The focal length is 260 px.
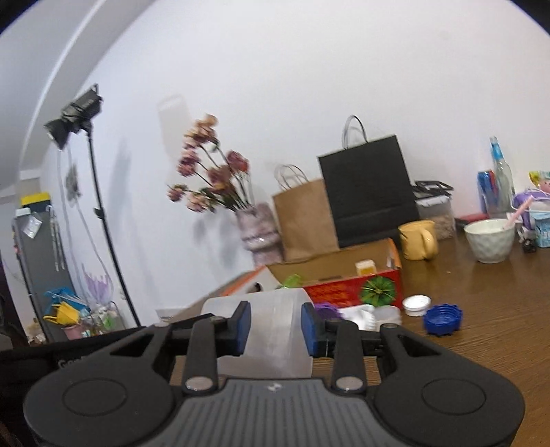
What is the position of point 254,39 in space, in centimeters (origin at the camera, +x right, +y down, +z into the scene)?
(-9.0, -86.1, 79.4)

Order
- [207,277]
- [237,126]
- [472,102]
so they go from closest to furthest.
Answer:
[472,102] < [237,126] < [207,277]

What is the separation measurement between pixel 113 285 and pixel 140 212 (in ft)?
2.501

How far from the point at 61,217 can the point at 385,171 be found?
2.865m

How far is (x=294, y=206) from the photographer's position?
0.860 meters

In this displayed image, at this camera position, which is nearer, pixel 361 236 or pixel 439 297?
pixel 439 297

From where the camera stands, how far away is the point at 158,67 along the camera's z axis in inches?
40.23

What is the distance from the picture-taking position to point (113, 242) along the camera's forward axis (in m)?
1.514

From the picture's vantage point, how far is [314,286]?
1.321 ft

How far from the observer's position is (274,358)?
12.5 centimetres

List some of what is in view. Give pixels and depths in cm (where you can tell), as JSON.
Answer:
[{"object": "yellow mug", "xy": [419, 239], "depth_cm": 53.8}, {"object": "jar", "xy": [271, 323]}, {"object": "blue lid", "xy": [442, 318], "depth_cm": 26.9}, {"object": "white cap", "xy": [416, 304], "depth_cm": 33.3}]

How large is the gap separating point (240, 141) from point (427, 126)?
69.2 cm

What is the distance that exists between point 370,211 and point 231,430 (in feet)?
2.401

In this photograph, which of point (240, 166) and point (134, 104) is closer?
point (240, 166)

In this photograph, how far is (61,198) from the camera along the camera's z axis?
1872mm

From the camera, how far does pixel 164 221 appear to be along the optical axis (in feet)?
4.039

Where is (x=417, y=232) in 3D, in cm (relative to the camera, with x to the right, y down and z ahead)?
(33.2, -3.6, 54.0)

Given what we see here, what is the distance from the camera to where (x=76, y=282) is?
6.780 feet
